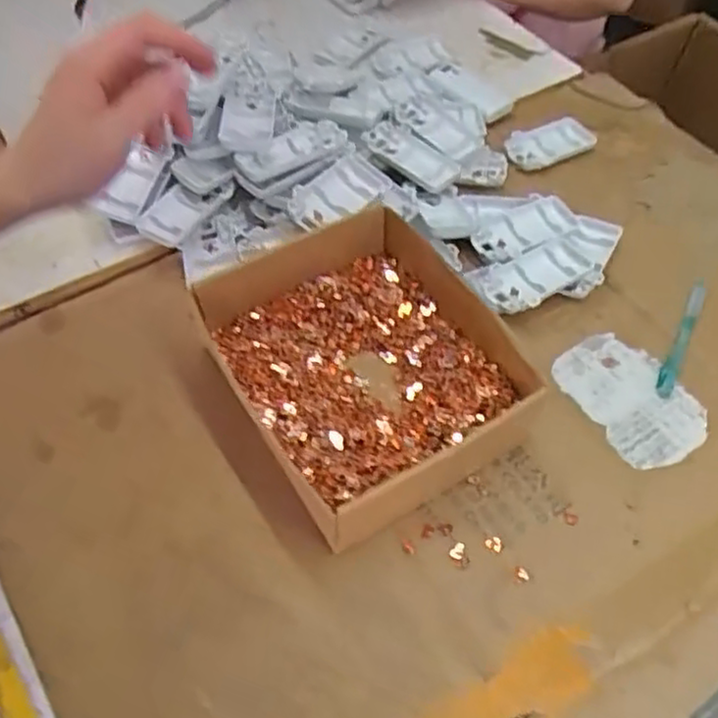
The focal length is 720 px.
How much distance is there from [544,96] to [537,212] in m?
0.204

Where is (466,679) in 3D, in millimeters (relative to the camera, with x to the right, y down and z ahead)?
(66, 197, 446)

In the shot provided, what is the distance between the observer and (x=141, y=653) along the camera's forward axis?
1.503ft

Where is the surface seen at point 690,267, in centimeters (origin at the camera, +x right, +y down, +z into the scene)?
(29.1, -8.0, 63.6)

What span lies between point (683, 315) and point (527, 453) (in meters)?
0.192

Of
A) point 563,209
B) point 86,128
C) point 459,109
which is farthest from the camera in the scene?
point 459,109

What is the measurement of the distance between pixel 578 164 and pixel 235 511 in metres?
0.477

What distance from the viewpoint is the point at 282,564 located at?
0.486 m

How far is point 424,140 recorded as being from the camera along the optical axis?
0.685m

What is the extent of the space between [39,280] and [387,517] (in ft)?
1.159

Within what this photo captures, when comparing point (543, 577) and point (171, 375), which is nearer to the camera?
point (543, 577)

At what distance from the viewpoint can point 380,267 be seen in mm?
597

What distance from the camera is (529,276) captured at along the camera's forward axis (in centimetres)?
60.8

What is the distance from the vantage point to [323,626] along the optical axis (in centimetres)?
46.4

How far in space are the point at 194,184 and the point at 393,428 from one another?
0.923ft

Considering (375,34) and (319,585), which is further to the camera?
(375,34)

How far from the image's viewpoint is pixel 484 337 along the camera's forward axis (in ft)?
1.791

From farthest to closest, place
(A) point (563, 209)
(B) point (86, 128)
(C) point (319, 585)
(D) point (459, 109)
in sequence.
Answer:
(D) point (459, 109), (A) point (563, 209), (C) point (319, 585), (B) point (86, 128)

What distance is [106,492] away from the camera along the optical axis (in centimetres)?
51.5

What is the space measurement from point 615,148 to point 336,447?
1.537ft

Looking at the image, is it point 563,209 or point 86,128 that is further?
point 563,209

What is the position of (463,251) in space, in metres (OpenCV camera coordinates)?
(0.091, -0.094, 0.635)

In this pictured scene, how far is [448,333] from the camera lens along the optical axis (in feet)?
1.857
